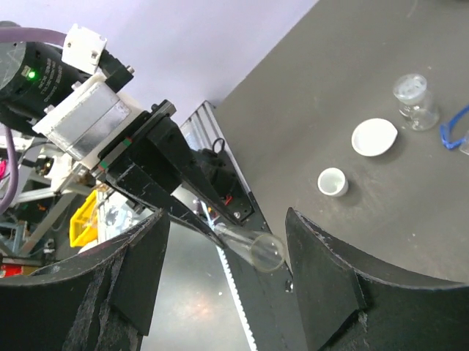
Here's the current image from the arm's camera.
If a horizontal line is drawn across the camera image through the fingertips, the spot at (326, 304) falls below it.
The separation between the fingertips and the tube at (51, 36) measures 15 centimeters.
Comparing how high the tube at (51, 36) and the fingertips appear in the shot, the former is higher.
